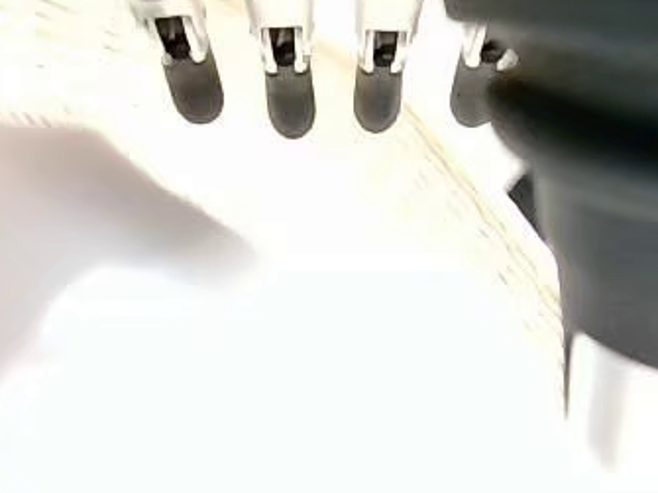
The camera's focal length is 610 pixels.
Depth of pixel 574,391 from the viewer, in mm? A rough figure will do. About 81 millimetres.
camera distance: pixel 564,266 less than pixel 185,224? yes
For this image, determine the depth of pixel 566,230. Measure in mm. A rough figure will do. Its depth is about 68 millimetres.
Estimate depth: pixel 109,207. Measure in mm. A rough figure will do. Approximately 199 millimetres.
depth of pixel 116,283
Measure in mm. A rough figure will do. About 185 millimetres from the camera.
